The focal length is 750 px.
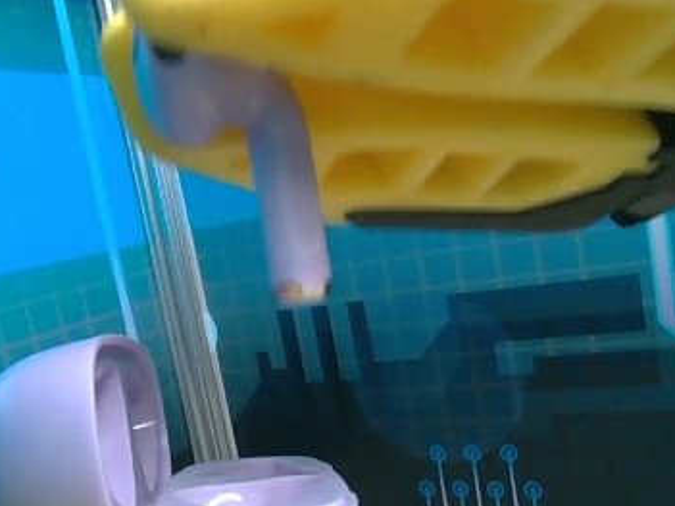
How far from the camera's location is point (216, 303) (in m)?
0.866

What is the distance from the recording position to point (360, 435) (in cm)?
81.7

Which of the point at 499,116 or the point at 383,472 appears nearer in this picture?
the point at 499,116

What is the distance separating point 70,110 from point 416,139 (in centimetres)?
76.5

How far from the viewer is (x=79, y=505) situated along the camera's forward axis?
0.212 feet

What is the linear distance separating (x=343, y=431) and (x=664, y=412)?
12.60 inches

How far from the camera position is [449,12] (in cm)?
6.8

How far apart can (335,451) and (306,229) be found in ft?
2.613

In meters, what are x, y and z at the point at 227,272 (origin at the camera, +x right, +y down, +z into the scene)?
(-0.127, 0.023, 0.854)

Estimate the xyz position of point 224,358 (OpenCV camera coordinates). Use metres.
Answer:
(-0.135, 0.126, 0.874)

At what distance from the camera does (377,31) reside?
0.206 ft

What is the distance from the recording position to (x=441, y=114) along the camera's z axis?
81 mm

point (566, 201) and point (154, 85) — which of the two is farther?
point (566, 201)

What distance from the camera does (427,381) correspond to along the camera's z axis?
30.59 inches

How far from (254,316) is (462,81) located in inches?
31.10

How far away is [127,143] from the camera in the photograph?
84.0 cm

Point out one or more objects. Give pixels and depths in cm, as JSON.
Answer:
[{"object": "lavender earbud", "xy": [283, 179], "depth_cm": 7.0}]

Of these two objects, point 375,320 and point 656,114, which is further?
point 375,320
